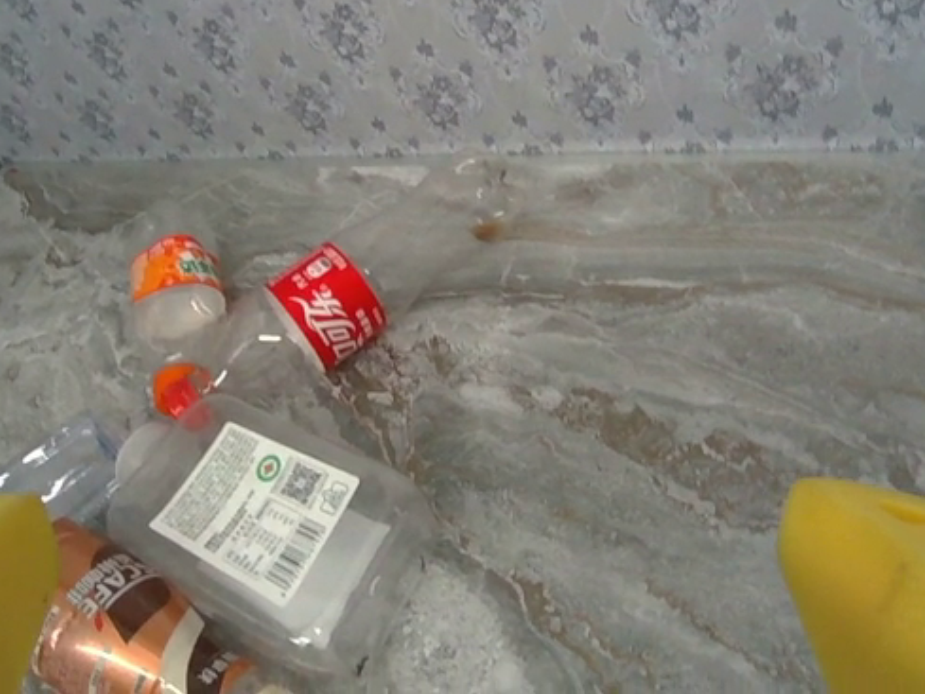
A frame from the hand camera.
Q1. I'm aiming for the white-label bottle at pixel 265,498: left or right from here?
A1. Left

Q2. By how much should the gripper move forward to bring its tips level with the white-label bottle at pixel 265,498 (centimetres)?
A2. About 18.2cm

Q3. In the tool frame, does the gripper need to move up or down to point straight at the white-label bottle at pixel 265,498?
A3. Down

